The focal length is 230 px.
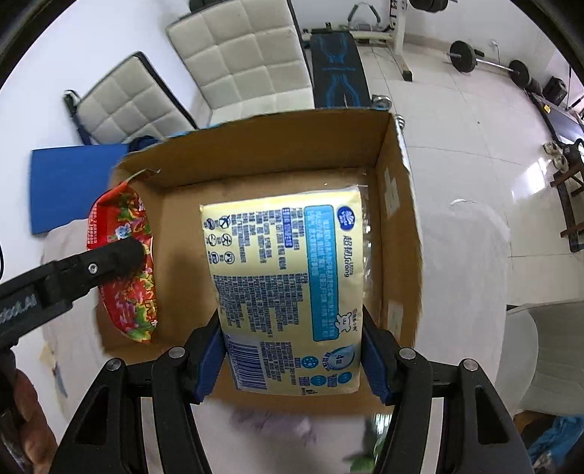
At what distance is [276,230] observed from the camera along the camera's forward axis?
81 mm

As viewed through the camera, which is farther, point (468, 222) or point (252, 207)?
point (468, 222)

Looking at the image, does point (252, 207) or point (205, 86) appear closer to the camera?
point (252, 207)

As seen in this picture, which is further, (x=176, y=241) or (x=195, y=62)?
(x=195, y=62)

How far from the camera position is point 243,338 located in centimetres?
9.0

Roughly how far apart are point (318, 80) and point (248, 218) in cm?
123.6

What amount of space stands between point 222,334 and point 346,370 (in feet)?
0.189

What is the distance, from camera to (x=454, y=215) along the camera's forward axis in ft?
0.813

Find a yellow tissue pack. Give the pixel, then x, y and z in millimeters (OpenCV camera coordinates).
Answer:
(285, 278), at (-2, 15, 83)

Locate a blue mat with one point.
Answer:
(73, 181)

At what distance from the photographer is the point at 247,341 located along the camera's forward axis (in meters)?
0.090

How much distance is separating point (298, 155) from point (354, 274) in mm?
204

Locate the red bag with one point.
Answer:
[130, 305]

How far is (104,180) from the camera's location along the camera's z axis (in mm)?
596

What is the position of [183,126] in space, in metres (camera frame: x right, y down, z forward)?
(-0.406, -0.419, 0.726)

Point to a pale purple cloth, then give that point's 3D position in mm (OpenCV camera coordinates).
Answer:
(270, 423), at (-29, 250, 234)

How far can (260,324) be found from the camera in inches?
3.44

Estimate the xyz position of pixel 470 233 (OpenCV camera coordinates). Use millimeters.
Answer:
(234, -7, 238)

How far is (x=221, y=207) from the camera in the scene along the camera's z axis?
0.273ft

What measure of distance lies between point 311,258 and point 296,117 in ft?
0.541

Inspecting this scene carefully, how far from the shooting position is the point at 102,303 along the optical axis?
0.660 ft
